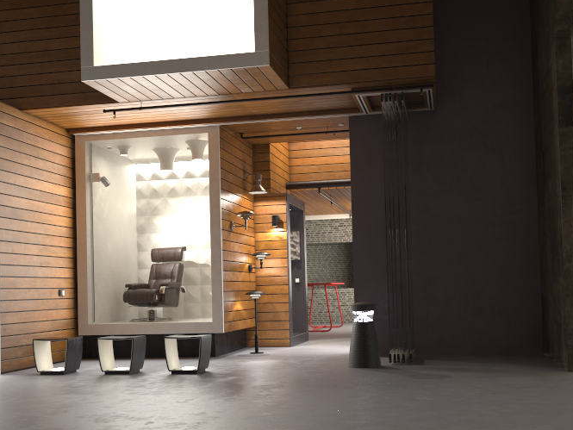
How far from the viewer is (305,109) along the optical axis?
946cm

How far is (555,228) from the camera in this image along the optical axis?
7.69 m

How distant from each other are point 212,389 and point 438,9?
5.71 meters

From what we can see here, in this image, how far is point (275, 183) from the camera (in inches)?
468

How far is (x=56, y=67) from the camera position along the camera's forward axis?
360 inches

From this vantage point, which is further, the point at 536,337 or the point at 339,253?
the point at 339,253

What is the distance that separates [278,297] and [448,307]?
9.70 ft

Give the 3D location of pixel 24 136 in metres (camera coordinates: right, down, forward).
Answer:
(-3.13, -0.93, 9.25)

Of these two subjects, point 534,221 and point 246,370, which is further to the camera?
point 534,221

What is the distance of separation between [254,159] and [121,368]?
4.48 m

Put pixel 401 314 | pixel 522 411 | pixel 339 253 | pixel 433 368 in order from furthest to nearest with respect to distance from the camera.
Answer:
pixel 339 253 → pixel 401 314 → pixel 433 368 → pixel 522 411

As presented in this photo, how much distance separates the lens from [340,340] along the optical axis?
12.3 m

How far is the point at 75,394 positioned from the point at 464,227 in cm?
510

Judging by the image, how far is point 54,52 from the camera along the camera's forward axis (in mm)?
9174

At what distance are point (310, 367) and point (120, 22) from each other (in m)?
4.39

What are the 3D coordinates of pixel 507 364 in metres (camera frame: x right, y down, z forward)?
(2.31, 1.57, 7.86)

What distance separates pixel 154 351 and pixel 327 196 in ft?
16.4

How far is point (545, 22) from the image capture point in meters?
7.99

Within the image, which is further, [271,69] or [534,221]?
[534,221]

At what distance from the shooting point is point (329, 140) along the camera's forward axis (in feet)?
42.2

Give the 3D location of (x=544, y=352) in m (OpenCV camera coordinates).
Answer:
(3.05, 1.62, 8.85)

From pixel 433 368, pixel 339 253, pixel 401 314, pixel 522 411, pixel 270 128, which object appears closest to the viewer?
pixel 522 411

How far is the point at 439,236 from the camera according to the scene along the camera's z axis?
9.41 metres
